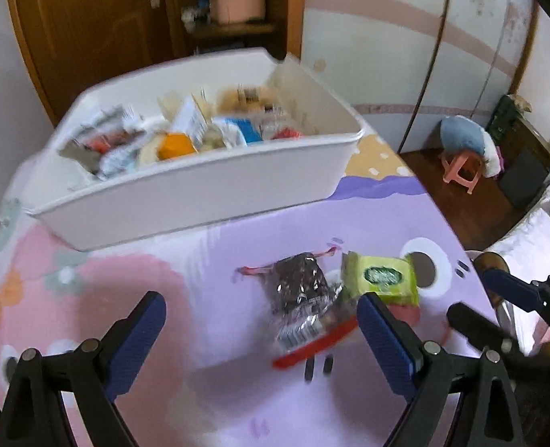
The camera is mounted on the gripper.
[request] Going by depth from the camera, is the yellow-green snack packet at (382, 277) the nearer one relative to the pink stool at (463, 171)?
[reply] yes
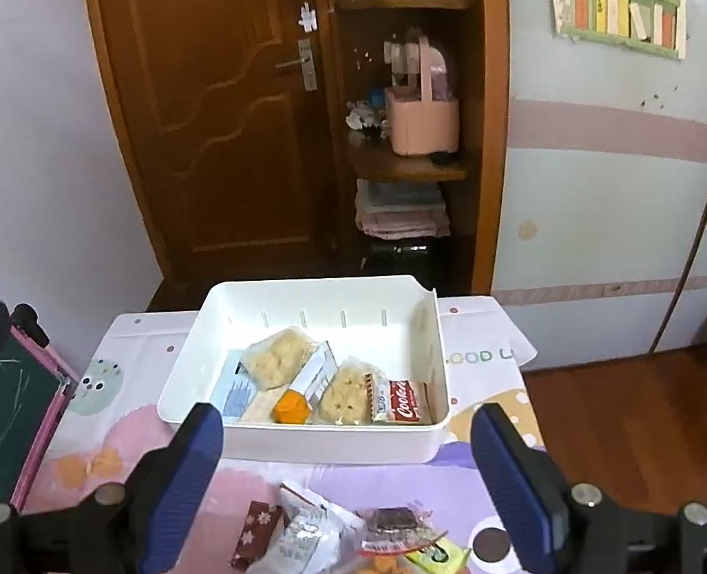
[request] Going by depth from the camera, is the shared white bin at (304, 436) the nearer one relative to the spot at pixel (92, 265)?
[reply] yes
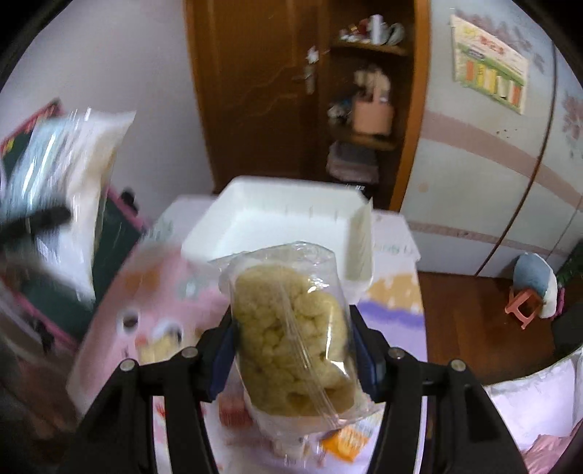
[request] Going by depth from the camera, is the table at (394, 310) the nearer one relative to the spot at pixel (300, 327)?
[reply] no
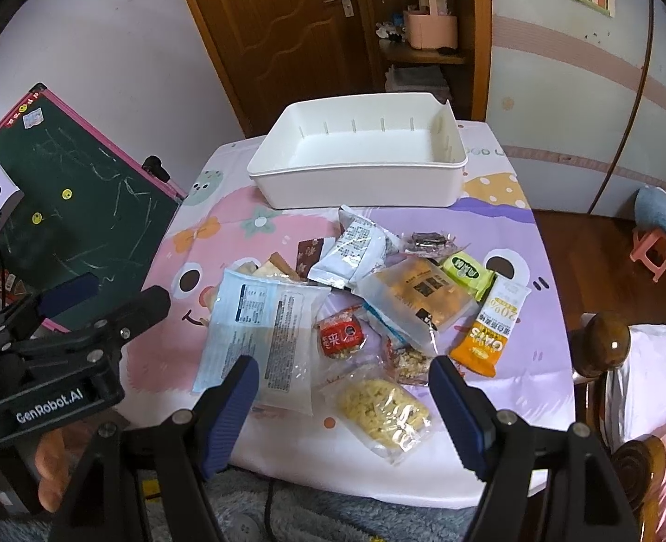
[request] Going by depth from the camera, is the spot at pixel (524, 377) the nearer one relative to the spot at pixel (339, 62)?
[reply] yes
